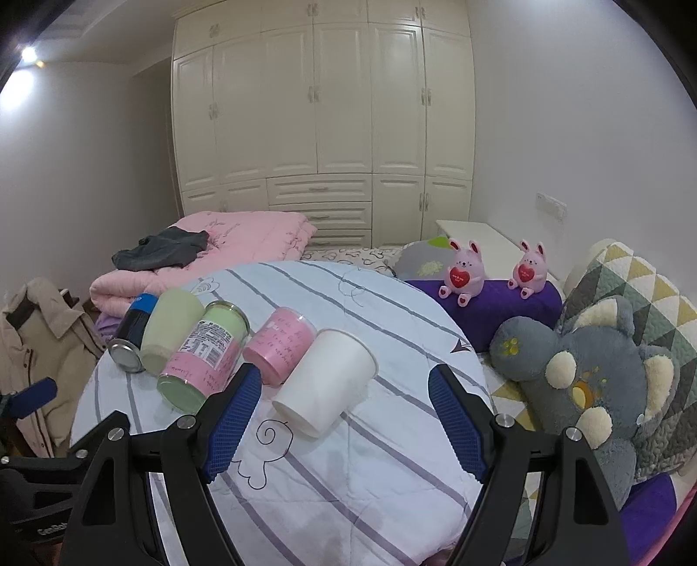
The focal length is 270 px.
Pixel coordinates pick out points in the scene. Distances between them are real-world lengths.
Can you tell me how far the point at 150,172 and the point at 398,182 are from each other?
289.9 centimetres

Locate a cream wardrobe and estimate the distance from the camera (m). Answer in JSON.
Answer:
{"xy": [323, 130], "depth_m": 1.649}

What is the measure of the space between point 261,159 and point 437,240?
140.2cm

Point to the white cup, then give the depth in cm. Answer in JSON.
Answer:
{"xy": [327, 383], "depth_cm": 21.6}

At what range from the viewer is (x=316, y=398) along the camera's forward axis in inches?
8.14

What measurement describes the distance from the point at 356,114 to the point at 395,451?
1986 millimetres

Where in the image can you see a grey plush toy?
(601,375)

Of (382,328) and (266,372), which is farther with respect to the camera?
(382,328)

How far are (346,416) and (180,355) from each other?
17.4 centimetres

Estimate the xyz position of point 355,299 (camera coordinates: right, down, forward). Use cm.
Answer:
(1.8, 0.2, 41.7)

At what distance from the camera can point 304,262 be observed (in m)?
0.540

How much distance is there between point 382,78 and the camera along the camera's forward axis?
141.4 cm

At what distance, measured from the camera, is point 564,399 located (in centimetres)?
42.5

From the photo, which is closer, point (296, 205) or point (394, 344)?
point (394, 344)

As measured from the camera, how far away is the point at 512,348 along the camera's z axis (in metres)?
0.611

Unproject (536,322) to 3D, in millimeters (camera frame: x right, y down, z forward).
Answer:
(526, 67, 597)

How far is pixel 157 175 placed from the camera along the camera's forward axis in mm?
2541

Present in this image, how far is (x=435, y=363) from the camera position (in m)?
0.297

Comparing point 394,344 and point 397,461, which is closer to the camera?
point 397,461

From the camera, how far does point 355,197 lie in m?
1.919
